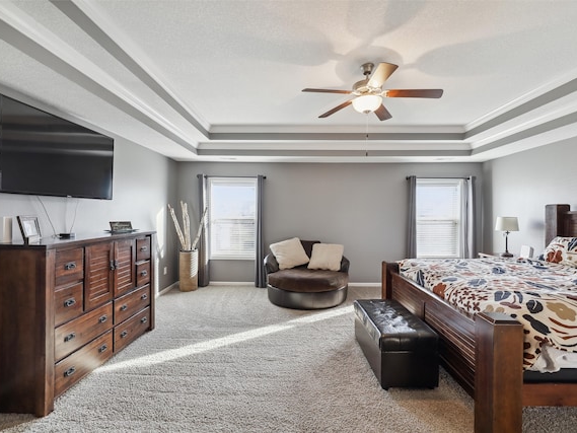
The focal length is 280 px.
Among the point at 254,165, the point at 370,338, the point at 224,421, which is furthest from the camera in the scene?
the point at 254,165

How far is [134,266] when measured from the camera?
3017 millimetres

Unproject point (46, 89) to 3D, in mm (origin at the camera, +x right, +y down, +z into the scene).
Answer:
(-1919, -1005, 2280)

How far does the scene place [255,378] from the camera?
93.2 inches

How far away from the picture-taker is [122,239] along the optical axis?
9.20ft

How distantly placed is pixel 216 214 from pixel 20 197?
3207 millimetres

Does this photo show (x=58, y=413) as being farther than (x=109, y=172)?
No

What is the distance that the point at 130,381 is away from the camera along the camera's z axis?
2.35 metres

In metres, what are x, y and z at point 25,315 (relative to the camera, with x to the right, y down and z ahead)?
(-1.78, 0.67, 1.95)

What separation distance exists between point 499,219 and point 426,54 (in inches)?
120

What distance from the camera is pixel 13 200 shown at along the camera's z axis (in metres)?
2.29

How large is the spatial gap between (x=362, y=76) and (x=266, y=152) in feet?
7.61

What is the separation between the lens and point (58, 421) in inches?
75.7

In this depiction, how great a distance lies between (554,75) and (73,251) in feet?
15.1

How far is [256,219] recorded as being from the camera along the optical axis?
207 inches

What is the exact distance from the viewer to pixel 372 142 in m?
4.61

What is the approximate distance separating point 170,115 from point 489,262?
420cm

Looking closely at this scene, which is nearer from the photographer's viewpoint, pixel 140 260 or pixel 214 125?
pixel 140 260

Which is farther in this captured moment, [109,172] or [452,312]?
[109,172]

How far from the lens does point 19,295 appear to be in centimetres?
195

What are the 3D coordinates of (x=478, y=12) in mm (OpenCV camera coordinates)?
(1295, -1389, 1888)

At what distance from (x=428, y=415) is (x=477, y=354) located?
57cm

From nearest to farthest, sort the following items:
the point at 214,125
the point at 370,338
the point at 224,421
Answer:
1. the point at 224,421
2. the point at 370,338
3. the point at 214,125
